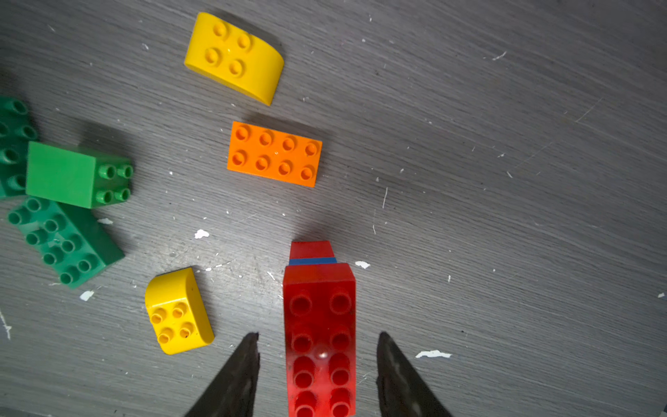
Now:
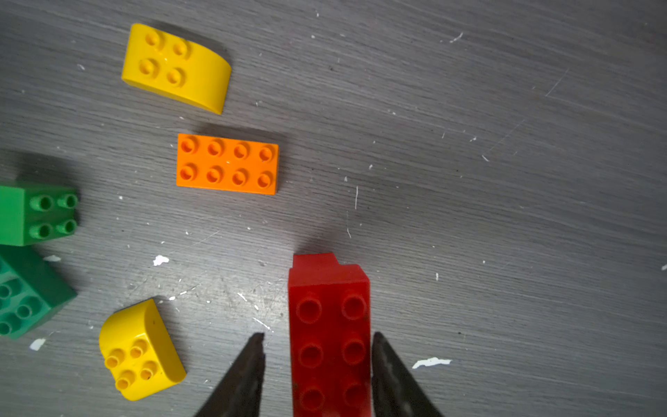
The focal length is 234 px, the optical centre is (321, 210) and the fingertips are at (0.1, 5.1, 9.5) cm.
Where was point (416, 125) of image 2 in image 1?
[449, 136]
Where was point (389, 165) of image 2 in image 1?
[419, 171]
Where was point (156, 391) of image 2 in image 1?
[189, 349]
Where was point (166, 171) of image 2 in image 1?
[214, 153]
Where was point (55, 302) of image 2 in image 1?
[108, 260]
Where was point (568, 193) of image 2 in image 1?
[582, 216]
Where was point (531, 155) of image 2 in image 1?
[553, 176]
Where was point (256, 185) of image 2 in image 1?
[299, 176]
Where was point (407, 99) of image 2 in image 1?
[445, 110]
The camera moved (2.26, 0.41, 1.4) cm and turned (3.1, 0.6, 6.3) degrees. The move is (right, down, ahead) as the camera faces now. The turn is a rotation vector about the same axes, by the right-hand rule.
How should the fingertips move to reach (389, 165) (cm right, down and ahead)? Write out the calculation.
In image 1: (419, 171)
Lens distortion: small
With the camera's turn undone = (419, 171) rotated by (-3.1, -0.6, -6.3) degrees = (411, 174)
Disparity in x = 411 - 389 = 22 px
Pixels from centre = 411 - 321 = 90 px
Depth = (focal length * move right - pixels from centre * move ahead) / disparity = (234 * 2.26 - 90 * 1.4) / 22 = (528.84 - 126) / 22 = 402.84 / 22 = 18.3 cm
Right of the camera: about 5.4 cm
Down from the camera: about -3.3 cm
Offset = (right, down, depth) - fingertips = (5.4, -3.3, 18.3) - (0.1, 5.1, 9.5) = (5.3, -8.4, 8.8) cm
Would the fingertips close on that exact spot? no
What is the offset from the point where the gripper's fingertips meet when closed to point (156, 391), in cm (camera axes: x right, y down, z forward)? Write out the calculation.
In image 1: (189, 349)
Lens distortion: small
With the camera's turn undone = (189, 349) rotated by (-3.1, -0.6, -6.3) degrees = (198, 382)
Disparity in x = 198 - 156 = 42 px
Pixels from centre = 198 - 321 = -123 px
Depth = (focal length * move right - pixels from centre * move ahead) / disparity = (234 * 2.26 - (-123) * 1.4) / 42 = (528.84 - (-172.2)) / 42 = 701.04 / 42 = 16.7 cm
Right of the camera: about -11.8 cm
Down from the camera: about 12.1 cm
Offset = (right, down, depth) - fingertips = (-11.8, 12.1, 16.7) - (0.1, 5.1, 9.5) = (-11.9, 7.0, 7.2) cm
Would the fingertips close on that exact spot? no
